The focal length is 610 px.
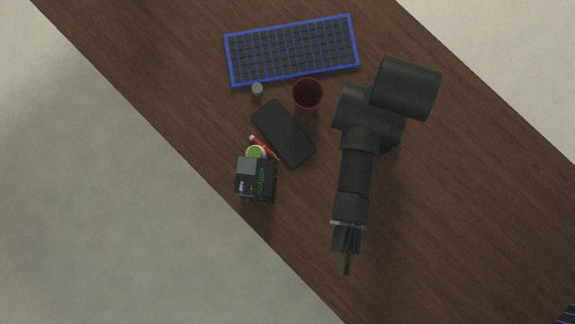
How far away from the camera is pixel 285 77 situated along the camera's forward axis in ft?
4.59

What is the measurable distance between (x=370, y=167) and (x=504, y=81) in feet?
4.33

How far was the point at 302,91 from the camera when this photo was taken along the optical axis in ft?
4.54

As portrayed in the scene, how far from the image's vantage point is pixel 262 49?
140.9cm

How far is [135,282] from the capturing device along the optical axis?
6.762ft

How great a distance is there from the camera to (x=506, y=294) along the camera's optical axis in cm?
134.0

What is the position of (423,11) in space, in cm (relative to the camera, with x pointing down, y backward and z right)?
(-54.3, -219.1, 48.9)

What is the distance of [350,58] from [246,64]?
0.786 ft

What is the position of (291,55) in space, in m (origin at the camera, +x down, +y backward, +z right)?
(-0.245, -1.403, 0.008)

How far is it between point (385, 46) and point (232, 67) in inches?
14.18

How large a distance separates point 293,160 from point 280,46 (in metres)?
0.27

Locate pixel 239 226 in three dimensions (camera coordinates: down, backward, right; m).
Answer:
(0.221, -2.085, -0.165)

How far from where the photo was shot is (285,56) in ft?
4.60

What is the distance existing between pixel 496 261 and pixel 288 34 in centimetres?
69.3

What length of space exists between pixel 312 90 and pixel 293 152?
0.15m

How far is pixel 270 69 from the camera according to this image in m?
1.40

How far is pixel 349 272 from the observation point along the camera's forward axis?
40.57 inches

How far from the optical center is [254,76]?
1.40m
